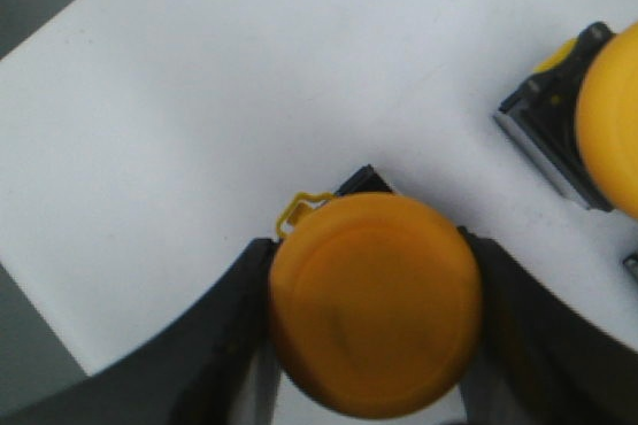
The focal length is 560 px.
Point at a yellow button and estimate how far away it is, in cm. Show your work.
Position in the image: (376, 278)
Edge pixels: (375, 193), (375, 417)
Span in the image = 417 - 193 = 224 px
Actual span ≈ 3.9 cm
Depth = focal length × actual span / span in the image = 560 × 3.9 / 224 = 9.8 cm
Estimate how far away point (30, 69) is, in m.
0.174
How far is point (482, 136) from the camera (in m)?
0.169
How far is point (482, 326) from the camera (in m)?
0.104
